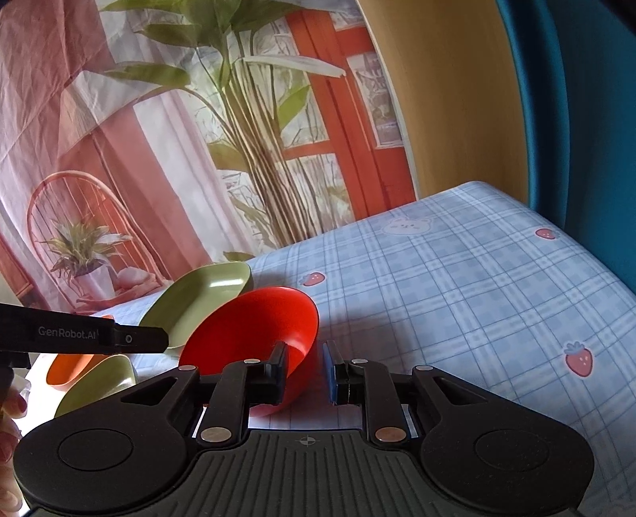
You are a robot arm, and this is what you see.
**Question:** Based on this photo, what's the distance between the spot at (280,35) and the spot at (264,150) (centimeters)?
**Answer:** 19.2 centimetres

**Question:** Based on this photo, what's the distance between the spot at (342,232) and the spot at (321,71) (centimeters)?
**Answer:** 24.5 centimetres

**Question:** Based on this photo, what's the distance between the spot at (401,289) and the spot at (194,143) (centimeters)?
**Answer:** 39.6 centimetres

